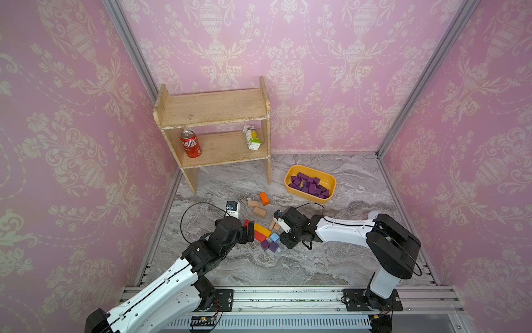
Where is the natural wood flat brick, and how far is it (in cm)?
(259, 211), 96.0 cm
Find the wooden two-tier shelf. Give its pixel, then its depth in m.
(207, 129), 1.133 m
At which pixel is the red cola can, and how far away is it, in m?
(189, 141), 0.839 m
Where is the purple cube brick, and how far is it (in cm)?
(273, 246), 86.2 cm
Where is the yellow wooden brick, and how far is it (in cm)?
(258, 228), 92.5 cm
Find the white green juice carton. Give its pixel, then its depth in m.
(253, 142), 0.906 m
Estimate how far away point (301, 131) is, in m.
1.14
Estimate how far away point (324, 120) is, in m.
1.08
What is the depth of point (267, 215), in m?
0.97
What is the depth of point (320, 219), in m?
0.65
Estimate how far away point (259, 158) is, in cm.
92.1
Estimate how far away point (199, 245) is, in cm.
56.4
